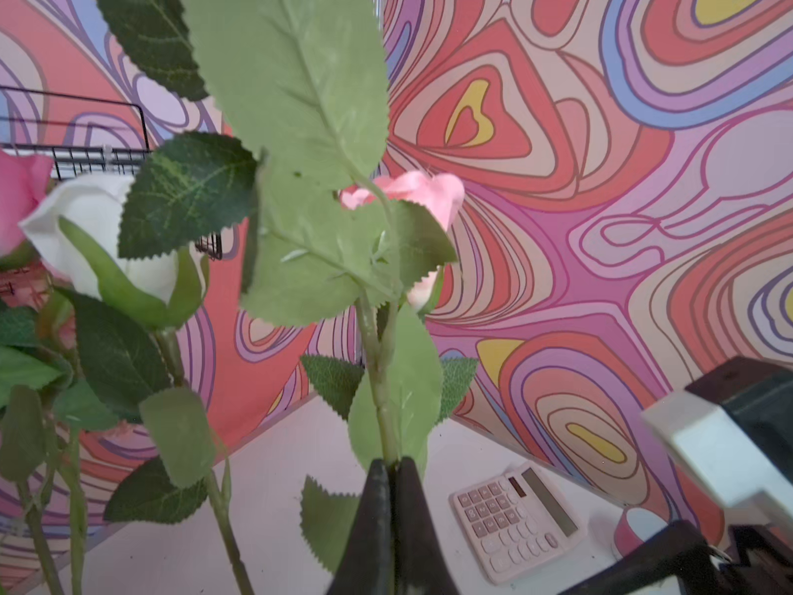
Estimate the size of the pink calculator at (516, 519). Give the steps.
Actual span ≈ 14.9 cm
Opposite edges: (470, 544), (563, 496)
Apparent span = sqrt((563 - 470)^2 + (544 - 496)^2) = 105 px
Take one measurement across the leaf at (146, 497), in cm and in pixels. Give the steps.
Actual span ≈ 2.8 cm
Opposite edges: (120, 483), (186, 518)
Apparent span = sqrt((186 - 120)^2 + (518 - 483)^2) = 75 px
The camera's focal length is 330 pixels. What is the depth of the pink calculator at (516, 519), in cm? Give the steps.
Depth = focal length * actual span / apparent span = 330 * 14.9 / 105 = 46.8 cm
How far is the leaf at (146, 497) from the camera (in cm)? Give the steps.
Depth = focal length * actual span / apparent span = 330 * 2.8 / 75 = 12.3 cm
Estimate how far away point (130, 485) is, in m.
0.127
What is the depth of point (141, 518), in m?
0.127
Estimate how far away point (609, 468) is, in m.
0.572
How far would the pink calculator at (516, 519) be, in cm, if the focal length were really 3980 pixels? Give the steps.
Depth = focal length * actual span / apparent span = 3980 * 14.9 / 105 = 564.8 cm
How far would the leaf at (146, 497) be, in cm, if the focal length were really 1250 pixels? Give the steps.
Depth = focal length * actual span / apparent span = 1250 * 2.8 / 75 = 46.7 cm
